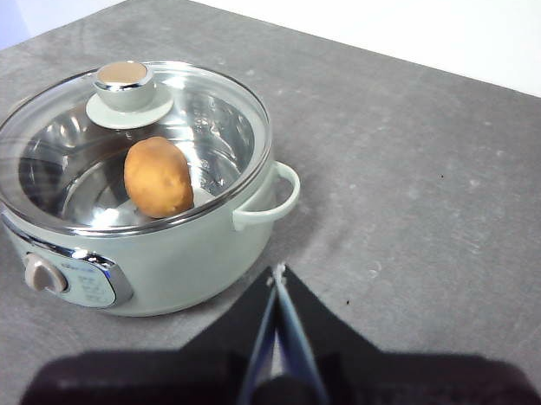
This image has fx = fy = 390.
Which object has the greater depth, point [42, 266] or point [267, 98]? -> point [267, 98]
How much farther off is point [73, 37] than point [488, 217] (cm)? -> 32.1
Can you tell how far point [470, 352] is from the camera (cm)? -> 35.4
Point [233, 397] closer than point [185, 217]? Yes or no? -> yes
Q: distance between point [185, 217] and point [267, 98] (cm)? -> 40.6
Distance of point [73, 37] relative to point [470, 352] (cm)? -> 85.6
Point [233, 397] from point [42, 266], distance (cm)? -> 28.9
